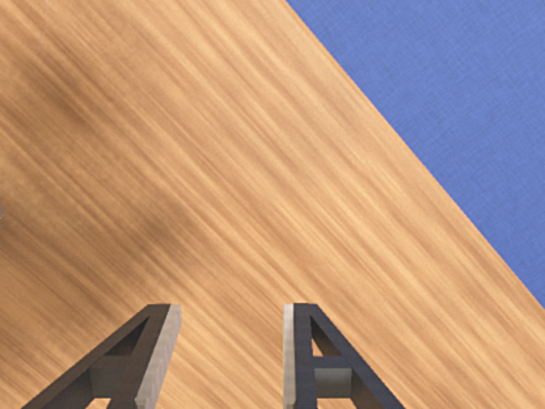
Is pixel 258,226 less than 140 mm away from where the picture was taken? No
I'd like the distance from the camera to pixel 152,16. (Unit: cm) 18.1 cm
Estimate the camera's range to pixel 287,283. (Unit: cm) 22.1 cm
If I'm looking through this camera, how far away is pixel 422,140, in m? 1.083 m
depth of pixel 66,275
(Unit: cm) 22.1 cm
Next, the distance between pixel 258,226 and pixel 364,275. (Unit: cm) 5.1 cm
